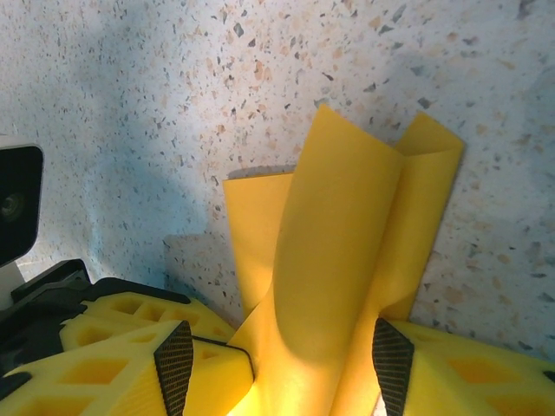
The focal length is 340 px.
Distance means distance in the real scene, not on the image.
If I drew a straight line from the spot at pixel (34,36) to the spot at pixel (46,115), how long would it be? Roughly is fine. 2 inches
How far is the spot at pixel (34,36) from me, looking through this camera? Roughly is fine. 9 inches
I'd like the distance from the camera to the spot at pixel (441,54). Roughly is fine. 3 inches
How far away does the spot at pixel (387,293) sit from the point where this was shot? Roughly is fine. 3 inches
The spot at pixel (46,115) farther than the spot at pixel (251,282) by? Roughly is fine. 4 inches
